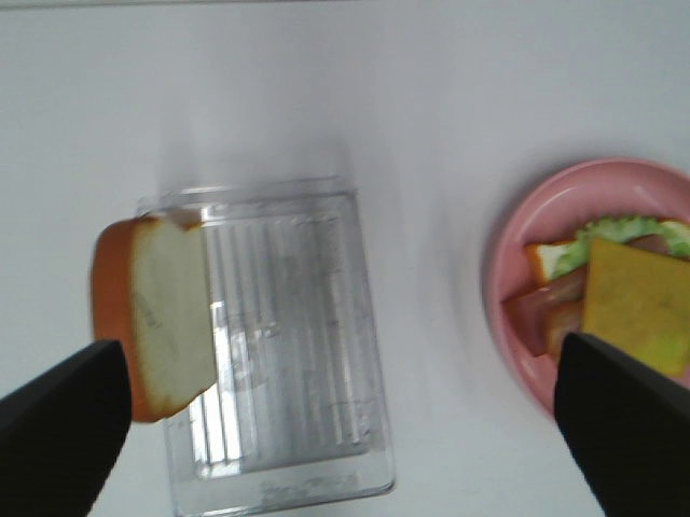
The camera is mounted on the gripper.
> Operator check: the cheese slice near (x=636, y=295) left or right of TCP?
Right, that's it.
> Tell me the distance between the camera and the cheese slice near (x=636, y=295). No need to be exact.
37 cm, roughly.
